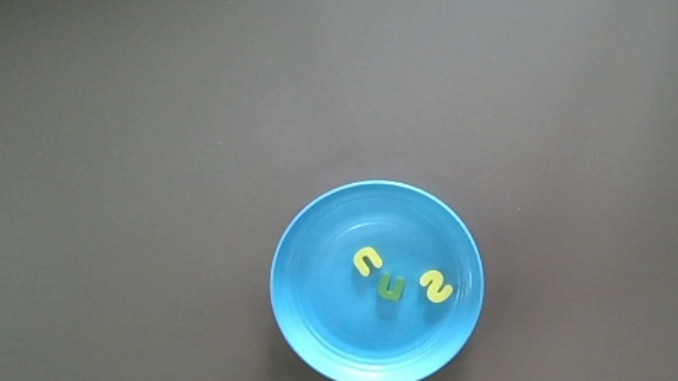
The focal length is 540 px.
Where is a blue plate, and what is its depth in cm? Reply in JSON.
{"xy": [302, 334], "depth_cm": 51.1}
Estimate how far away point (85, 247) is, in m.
0.50
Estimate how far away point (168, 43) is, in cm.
47.9
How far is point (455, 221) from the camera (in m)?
0.49
